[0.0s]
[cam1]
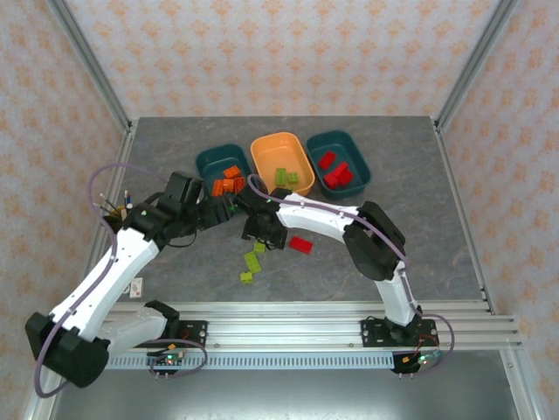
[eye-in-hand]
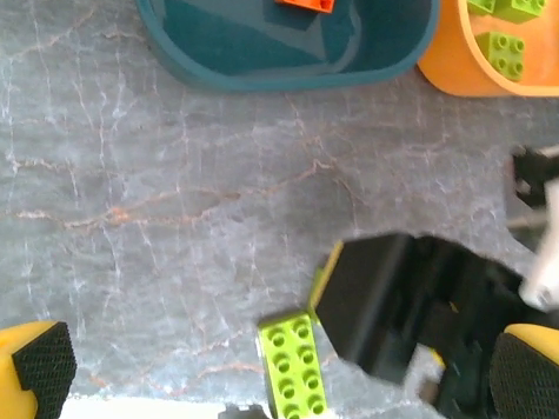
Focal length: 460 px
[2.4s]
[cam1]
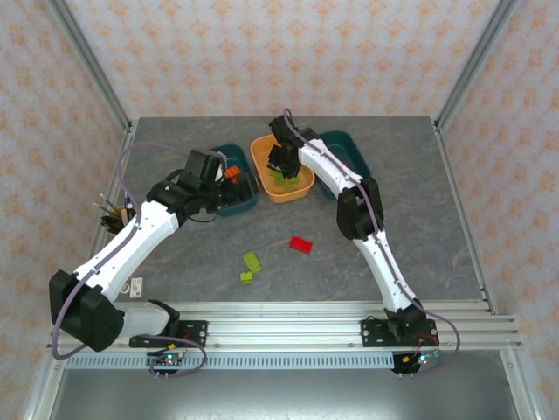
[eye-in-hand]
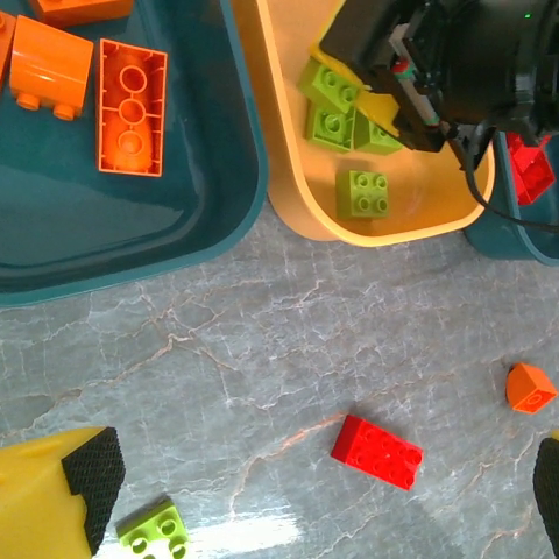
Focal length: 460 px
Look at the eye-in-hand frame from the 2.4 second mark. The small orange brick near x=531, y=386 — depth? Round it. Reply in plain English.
That's 16 in.
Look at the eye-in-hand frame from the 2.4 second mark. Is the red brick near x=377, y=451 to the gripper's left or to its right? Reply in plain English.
Right, judging by the image.
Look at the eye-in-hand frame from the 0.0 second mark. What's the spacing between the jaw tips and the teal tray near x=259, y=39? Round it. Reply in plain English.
Around 9 in, I'd say.
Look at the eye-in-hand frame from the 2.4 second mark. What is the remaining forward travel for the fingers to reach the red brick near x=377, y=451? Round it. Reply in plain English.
7 in from the fingertips.
